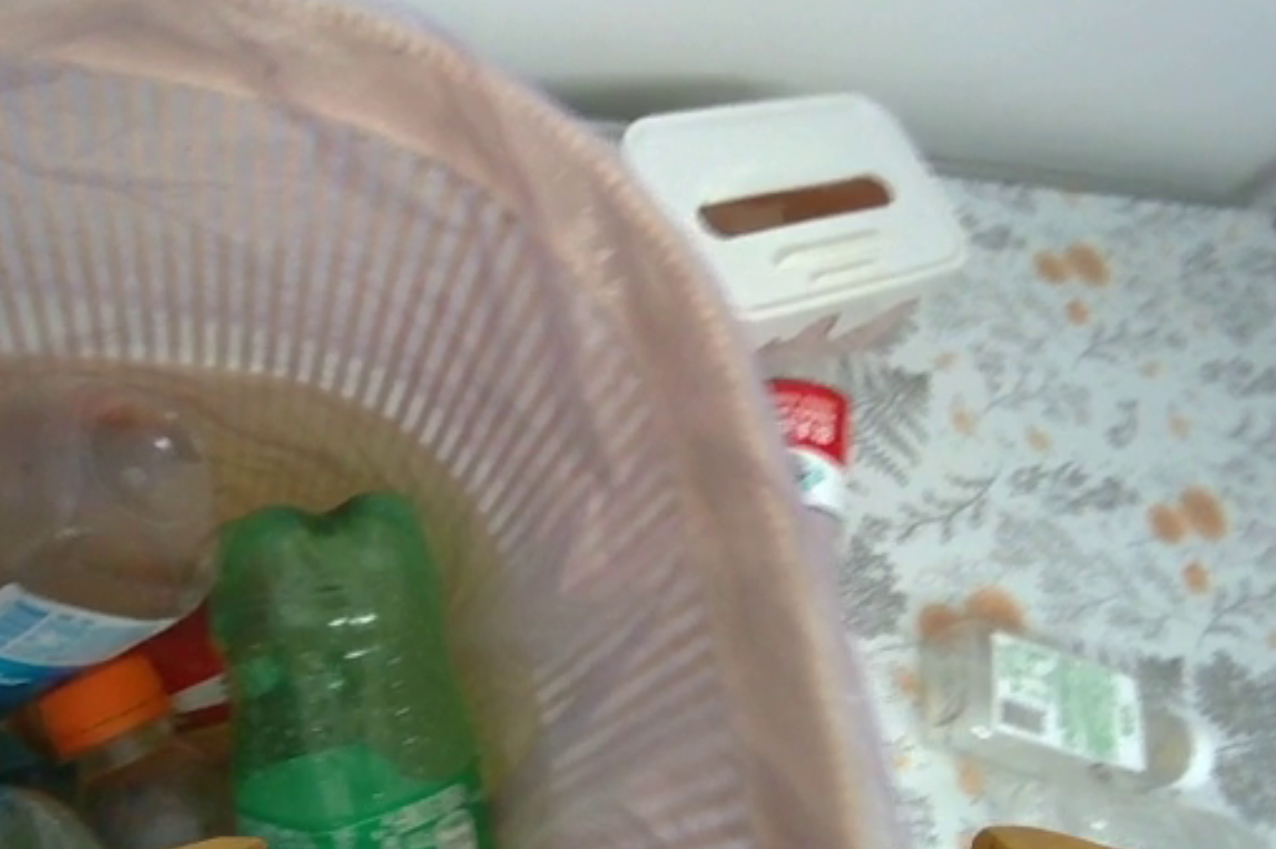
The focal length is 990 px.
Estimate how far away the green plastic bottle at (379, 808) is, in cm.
24.1
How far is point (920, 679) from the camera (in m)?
0.522
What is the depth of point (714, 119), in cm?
51.3
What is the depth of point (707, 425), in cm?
16.2
